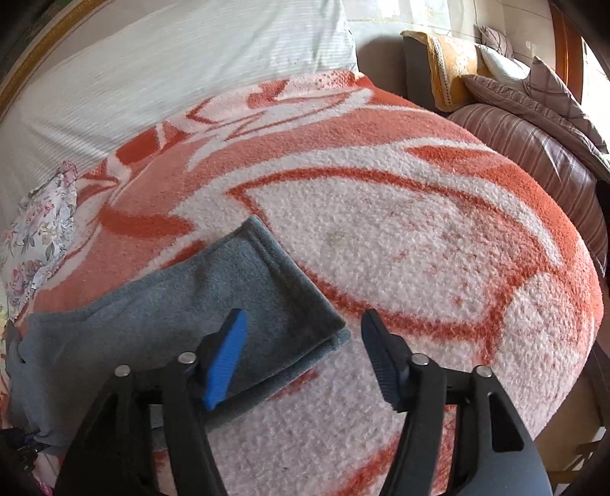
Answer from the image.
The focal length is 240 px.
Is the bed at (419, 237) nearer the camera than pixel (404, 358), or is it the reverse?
That's pixel (404, 358).

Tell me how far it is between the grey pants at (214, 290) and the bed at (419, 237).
My estimate is 17.0 centimetres.

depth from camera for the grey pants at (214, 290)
Maybe 16.9 centimetres.

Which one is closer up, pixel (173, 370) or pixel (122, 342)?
Pixel (173, 370) is in front.

